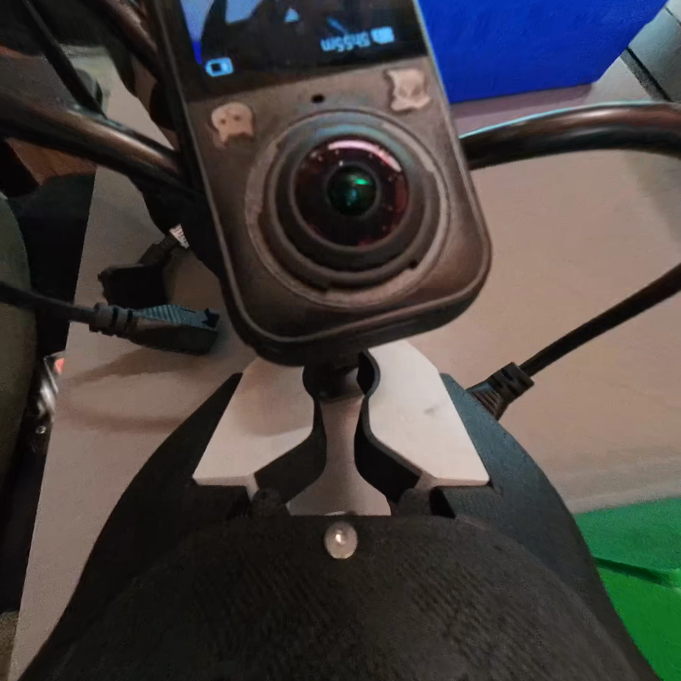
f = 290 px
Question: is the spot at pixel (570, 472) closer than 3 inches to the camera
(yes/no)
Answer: no

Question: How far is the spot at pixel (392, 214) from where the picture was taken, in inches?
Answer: 1.7 inches

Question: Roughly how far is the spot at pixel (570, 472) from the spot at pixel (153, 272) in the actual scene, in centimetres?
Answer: 31.1 centimetres

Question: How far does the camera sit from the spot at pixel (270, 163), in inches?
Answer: 1.7 inches

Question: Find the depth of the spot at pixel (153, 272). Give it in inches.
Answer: 7.9 inches

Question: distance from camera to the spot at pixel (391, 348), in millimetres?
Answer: 107 millimetres

